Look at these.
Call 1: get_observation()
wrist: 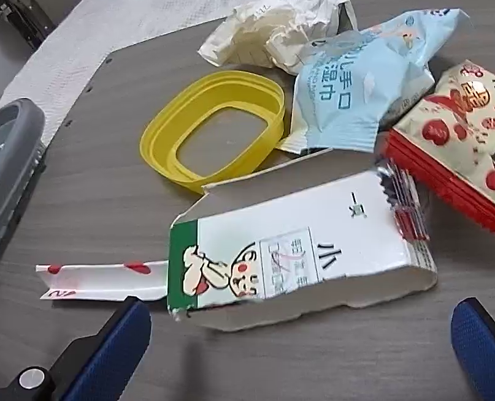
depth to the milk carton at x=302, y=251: 11.5 cm
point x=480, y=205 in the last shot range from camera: 9.0 cm
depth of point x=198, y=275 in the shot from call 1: 12.4 cm
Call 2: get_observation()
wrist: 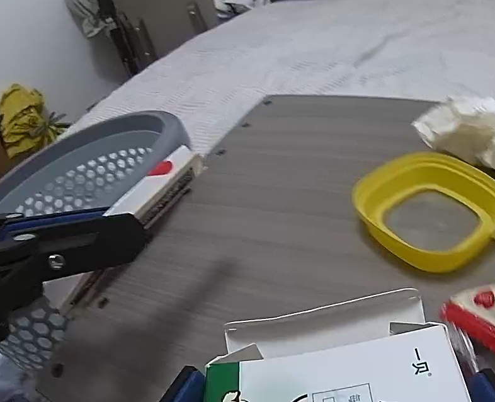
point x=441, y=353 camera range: 9.7 cm
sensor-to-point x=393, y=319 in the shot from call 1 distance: 11.6 cm
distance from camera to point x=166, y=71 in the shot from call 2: 93.4 cm
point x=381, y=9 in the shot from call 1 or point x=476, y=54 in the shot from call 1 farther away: point x=381, y=9 in the shot from call 1
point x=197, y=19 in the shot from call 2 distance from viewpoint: 137.1 cm
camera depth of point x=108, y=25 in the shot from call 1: 72.1 cm
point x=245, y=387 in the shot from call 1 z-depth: 12.2 cm
